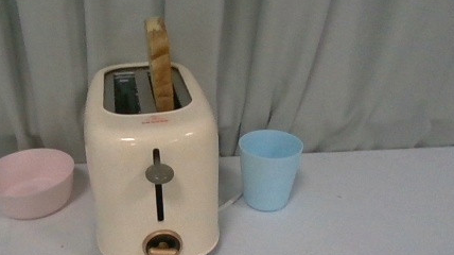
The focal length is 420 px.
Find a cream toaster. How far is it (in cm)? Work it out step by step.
Position in the image: (152, 160)
Edges: (88, 169), (218, 159)
Size in the image = sqrt((218 - 88)^2 + (169 - 159)^2) = 130 px
True size: about 12.6 cm
Distance from the camera = focal length * true size / size in the image = 420 * 12.6 / 130 = 40.7 cm
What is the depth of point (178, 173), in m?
0.39
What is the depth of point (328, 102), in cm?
59.5
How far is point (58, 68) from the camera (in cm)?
53.6
